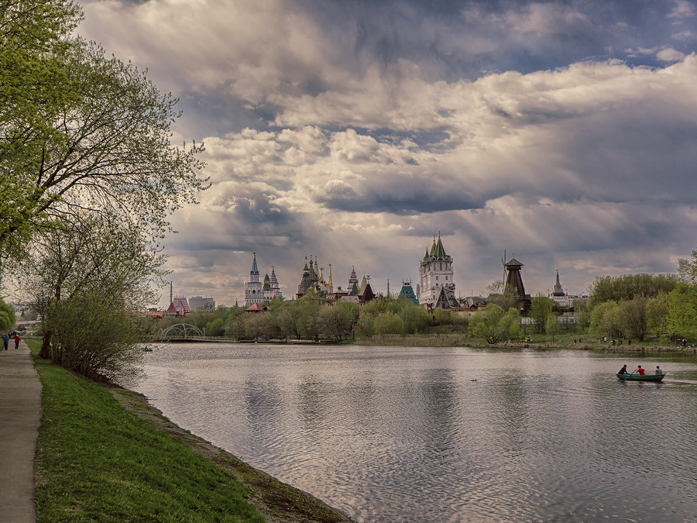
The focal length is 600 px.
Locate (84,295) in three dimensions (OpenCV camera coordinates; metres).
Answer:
(-15.79, 2.04, 36.00)

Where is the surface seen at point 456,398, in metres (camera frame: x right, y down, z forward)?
(7.82, 9.91, 42.84)

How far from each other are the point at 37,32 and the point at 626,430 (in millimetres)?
31213

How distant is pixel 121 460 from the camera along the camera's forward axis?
16.0m

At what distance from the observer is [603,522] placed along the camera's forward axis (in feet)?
57.3

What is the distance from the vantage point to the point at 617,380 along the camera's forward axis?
175 feet

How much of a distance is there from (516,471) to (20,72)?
2160 cm

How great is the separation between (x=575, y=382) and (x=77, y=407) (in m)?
42.8

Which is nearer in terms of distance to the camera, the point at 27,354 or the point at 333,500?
the point at 333,500

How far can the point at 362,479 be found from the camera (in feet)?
71.4

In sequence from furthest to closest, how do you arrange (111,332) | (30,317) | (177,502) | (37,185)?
(30,317) > (111,332) > (37,185) > (177,502)

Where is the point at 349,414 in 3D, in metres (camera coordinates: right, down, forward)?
(0.08, 9.25, 35.88)

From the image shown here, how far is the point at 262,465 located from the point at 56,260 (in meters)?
20.3

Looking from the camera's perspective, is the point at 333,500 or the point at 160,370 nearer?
the point at 333,500

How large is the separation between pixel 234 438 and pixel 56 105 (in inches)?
675

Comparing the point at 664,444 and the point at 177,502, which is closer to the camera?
the point at 177,502

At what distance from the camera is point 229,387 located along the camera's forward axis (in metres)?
51.9

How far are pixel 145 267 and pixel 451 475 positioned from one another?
60.9ft

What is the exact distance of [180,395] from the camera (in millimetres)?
45657

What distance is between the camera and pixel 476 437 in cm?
2928

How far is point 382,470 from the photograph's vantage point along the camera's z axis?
75.6ft

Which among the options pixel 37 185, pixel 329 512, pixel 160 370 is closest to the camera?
pixel 329 512

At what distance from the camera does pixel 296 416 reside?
35.4m
